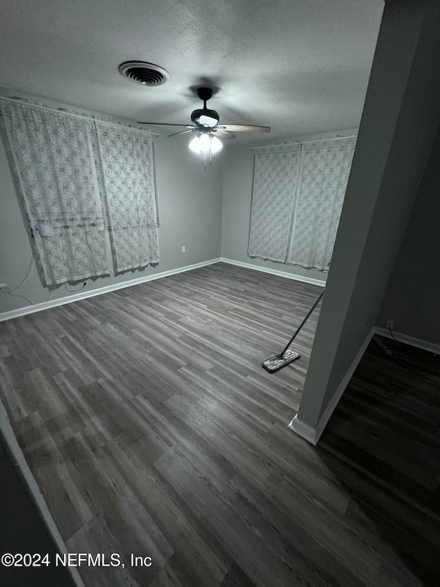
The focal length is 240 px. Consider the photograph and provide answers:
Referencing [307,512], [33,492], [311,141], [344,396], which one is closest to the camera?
[33,492]

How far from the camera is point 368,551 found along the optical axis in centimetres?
102

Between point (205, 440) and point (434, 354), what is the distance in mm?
2457

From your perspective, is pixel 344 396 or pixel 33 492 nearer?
pixel 33 492

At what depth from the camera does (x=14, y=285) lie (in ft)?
8.98

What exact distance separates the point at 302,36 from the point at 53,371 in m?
3.00

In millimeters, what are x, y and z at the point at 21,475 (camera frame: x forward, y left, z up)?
(366, 306, -280)

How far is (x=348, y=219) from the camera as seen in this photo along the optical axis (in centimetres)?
108

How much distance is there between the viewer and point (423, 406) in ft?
5.86

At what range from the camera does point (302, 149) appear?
150 inches

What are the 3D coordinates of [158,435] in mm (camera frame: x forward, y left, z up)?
(1498, 388, -894)

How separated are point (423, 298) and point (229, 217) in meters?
3.70

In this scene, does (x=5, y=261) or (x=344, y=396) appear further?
(x=5, y=261)

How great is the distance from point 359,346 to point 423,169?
1684 mm

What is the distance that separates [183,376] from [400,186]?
203 cm

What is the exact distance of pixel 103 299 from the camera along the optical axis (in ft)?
11.1

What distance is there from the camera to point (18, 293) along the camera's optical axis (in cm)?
278

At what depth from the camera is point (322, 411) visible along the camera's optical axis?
149 cm

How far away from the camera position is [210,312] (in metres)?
3.12

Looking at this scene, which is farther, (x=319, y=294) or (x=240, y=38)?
(x=319, y=294)

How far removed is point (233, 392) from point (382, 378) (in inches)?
51.6

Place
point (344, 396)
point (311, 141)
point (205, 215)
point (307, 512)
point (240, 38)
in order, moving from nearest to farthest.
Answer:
point (307, 512) → point (240, 38) → point (344, 396) → point (311, 141) → point (205, 215)

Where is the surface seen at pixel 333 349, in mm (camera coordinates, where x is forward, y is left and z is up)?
(1285, -616, -305)
